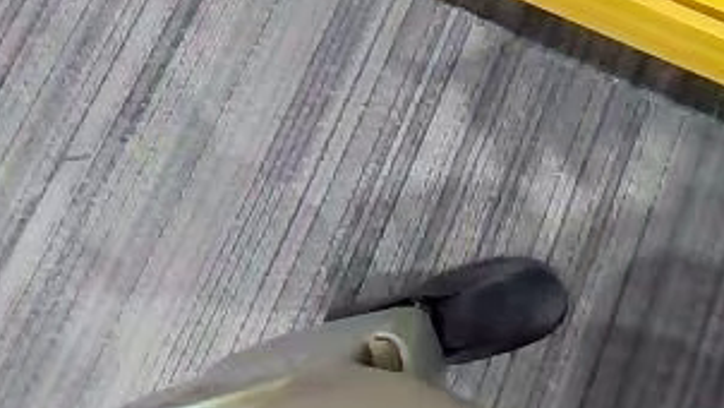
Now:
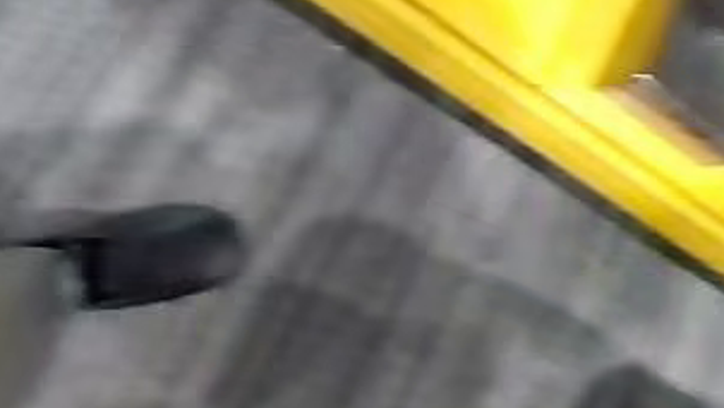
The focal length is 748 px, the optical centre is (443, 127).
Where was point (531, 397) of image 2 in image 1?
out of view
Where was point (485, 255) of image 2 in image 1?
out of view
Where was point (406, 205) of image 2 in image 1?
[722, 234]
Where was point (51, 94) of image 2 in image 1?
[373, 168]
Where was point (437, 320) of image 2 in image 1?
out of view
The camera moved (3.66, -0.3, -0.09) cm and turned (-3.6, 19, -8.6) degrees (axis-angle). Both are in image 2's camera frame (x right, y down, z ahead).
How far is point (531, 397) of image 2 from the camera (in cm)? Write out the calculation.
In image 1: out of view, so can't triangulate
Depth ≈ 63.7 cm
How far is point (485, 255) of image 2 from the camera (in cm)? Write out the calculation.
In image 1: out of view, so can't triangulate
Depth ≈ 63.6 cm
